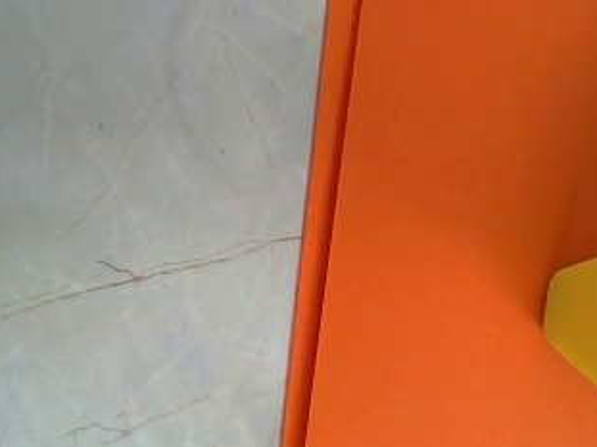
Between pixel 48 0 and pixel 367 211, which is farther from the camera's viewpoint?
pixel 367 211

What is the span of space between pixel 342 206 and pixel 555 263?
0.170 feet

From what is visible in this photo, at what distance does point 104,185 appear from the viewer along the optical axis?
13.5cm

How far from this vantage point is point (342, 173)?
157mm

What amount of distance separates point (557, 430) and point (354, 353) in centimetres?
5.5

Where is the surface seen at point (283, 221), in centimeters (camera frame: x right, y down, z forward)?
(-0.3, 0.0, 15.4)

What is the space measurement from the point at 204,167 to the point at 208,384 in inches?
1.69

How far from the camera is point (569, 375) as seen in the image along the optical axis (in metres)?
0.172

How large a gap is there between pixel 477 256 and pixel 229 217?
0.055 m

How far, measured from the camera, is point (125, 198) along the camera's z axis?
0.451 ft

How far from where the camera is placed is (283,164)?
15.3 cm

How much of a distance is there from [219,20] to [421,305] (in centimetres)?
7.2

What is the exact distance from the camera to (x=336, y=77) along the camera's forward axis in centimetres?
15.5

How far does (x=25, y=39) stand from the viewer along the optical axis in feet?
0.411

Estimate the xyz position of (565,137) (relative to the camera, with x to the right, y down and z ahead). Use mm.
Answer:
(60, -19, 164)

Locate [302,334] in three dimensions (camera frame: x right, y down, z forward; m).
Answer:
(0.001, 0.023, 0.160)

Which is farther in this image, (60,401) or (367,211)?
(367,211)

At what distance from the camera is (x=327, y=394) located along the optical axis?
0.160m

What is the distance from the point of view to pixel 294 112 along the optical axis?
15.3 centimetres

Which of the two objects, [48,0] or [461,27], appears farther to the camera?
[461,27]

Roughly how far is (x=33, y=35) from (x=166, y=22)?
23 mm
